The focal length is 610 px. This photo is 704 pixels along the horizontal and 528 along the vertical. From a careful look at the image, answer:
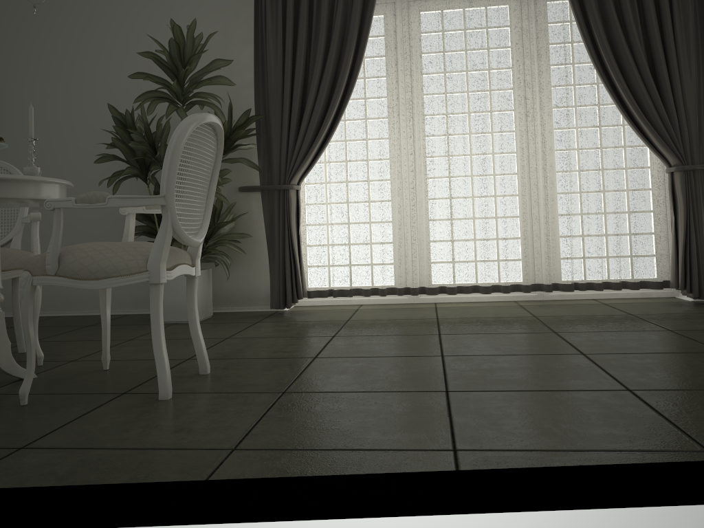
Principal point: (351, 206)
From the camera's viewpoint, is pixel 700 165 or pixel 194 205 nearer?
pixel 194 205

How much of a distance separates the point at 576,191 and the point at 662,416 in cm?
288

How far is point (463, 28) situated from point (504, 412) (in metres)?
3.38

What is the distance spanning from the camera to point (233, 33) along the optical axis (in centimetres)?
485

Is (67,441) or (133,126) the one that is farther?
(133,126)

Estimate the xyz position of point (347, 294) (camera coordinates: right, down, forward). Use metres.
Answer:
(-0.03, 0.66, 4.56)

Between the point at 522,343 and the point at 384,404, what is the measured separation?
122 centimetres

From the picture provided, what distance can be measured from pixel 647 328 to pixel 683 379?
3.87 ft

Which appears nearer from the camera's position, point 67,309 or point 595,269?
point 595,269

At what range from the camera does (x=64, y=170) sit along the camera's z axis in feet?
16.3

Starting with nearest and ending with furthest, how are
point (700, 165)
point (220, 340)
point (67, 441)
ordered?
1. point (67, 441)
2. point (220, 340)
3. point (700, 165)

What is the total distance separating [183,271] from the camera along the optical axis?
2.40m

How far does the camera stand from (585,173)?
4.44m

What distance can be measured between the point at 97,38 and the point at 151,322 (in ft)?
11.8

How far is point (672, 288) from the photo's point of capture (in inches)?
171

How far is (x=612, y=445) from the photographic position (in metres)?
1.55

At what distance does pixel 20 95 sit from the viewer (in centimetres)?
505

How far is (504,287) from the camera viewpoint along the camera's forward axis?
14.5 ft

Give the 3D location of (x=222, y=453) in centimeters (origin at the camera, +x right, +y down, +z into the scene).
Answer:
(-34, 65, 160)

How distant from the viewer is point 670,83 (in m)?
4.20

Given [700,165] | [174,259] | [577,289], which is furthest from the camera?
[577,289]

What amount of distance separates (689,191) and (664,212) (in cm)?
35

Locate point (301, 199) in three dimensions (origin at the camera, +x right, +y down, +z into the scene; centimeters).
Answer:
(-39, -5, 469)
